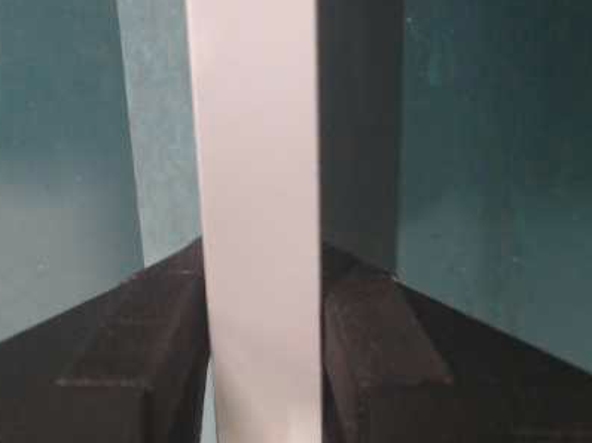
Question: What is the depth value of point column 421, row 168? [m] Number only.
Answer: 0.170

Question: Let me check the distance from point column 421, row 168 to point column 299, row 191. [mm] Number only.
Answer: 57

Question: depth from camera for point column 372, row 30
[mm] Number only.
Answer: 158

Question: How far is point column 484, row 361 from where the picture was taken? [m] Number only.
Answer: 0.097

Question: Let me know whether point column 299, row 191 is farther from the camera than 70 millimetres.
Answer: yes

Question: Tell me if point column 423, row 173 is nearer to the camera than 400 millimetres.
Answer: yes

